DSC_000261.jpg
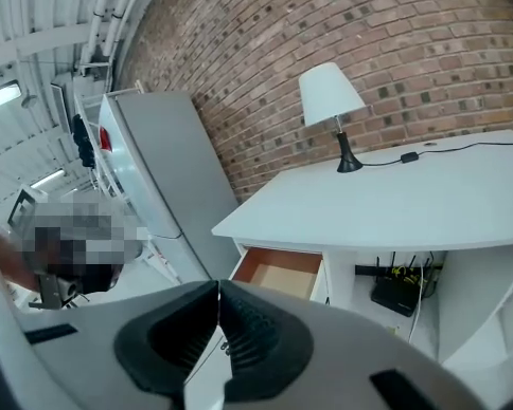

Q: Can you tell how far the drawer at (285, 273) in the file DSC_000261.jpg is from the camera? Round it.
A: I'd say 59 centimetres.
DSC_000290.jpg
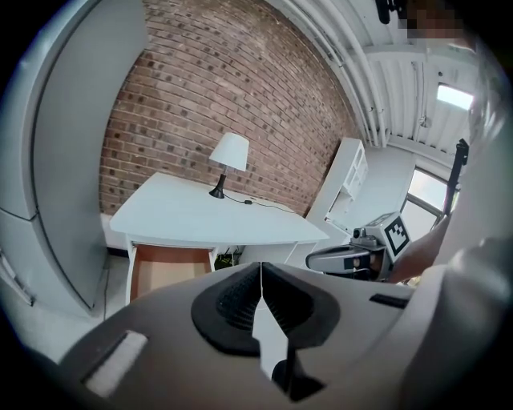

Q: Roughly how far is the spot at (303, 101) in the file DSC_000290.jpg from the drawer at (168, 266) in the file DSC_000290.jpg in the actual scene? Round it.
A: It comes to 163 centimetres.
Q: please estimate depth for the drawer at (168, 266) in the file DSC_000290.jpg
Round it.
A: The drawer at (168, 266) in the file DSC_000290.jpg sits about 41 centimetres away.
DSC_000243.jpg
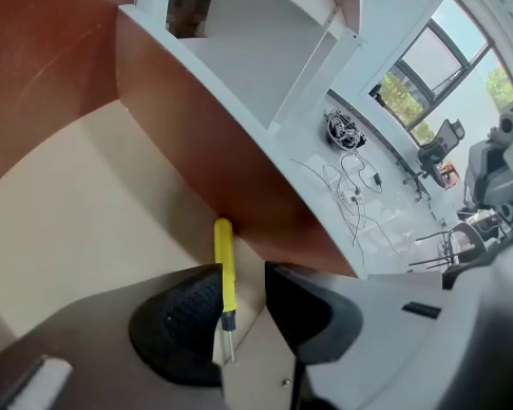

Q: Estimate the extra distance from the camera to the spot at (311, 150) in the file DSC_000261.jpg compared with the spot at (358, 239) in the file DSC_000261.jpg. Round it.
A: My estimate is 57 centimetres.
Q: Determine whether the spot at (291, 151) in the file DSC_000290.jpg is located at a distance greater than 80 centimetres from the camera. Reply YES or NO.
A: YES.
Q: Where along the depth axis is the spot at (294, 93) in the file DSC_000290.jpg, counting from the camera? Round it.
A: About 88 centimetres from the camera.
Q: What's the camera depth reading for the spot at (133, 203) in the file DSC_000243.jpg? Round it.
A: Its depth is about 13 centimetres.
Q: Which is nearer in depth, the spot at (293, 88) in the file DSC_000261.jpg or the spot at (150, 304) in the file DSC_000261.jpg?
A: Should be the spot at (150, 304) in the file DSC_000261.jpg.
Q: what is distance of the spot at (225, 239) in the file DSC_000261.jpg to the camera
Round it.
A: The depth is 107 centimetres.
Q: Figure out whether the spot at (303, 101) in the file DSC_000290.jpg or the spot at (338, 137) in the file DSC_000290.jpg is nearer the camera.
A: Should be the spot at (303, 101) in the file DSC_000290.jpg.
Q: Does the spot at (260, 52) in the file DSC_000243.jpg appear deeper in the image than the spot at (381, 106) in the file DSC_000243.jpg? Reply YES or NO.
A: NO.
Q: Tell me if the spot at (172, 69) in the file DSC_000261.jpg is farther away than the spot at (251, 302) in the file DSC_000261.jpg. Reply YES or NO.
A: YES.
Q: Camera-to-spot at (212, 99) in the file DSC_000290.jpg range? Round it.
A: Depth: 62 centimetres.
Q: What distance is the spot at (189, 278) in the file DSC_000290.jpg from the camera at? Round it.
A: Looks like 43 centimetres.
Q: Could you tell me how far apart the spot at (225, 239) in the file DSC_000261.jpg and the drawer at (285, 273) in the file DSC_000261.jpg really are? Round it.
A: That's roughly 59 centimetres.
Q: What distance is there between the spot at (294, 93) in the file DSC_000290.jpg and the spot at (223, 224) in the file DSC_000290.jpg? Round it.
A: 128 centimetres
